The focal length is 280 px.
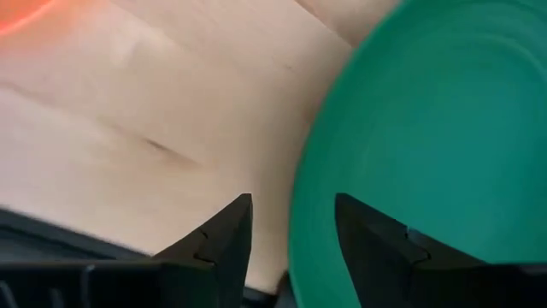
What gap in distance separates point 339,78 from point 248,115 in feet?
0.160

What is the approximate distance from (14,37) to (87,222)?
0.272 feet

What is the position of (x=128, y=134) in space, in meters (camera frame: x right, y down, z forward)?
(-0.066, -0.009, 0.127)

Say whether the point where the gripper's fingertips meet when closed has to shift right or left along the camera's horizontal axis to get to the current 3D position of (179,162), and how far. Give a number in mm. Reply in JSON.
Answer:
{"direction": "left", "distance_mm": 56}

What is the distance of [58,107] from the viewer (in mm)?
117

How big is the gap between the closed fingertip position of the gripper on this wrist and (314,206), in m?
0.039

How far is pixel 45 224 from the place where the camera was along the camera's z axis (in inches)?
5.03

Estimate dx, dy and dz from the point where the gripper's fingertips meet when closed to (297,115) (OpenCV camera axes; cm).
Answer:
(0.3, -3.9, 3.6)

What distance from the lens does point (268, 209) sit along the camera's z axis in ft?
0.509

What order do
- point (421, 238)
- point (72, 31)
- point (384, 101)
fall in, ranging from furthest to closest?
1. point (384, 101)
2. point (72, 31)
3. point (421, 238)

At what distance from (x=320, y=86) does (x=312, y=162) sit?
39mm

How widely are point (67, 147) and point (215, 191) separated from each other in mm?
69

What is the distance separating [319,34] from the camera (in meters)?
0.137

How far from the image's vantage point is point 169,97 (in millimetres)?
127

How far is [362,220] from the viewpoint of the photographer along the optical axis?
0.082 metres

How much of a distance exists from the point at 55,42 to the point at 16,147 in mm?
48

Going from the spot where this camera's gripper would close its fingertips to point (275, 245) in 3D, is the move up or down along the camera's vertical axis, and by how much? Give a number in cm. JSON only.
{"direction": "down", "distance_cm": 3.4}

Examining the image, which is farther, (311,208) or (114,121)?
(311,208)

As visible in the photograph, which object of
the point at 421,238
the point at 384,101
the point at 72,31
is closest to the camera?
the point at 421,238

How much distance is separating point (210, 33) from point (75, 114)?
2.70 inches

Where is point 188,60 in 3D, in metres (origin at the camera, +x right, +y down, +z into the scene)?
(-0.038, -0.043, 0.125)

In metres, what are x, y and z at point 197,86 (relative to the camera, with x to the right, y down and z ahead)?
(-0.035, -0.032, 0.129)

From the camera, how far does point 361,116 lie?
0.467 feet

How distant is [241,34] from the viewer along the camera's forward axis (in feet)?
0.420

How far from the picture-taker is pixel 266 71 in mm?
135

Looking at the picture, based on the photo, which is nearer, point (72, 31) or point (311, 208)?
point (72, 31)

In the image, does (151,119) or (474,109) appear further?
(474,109)
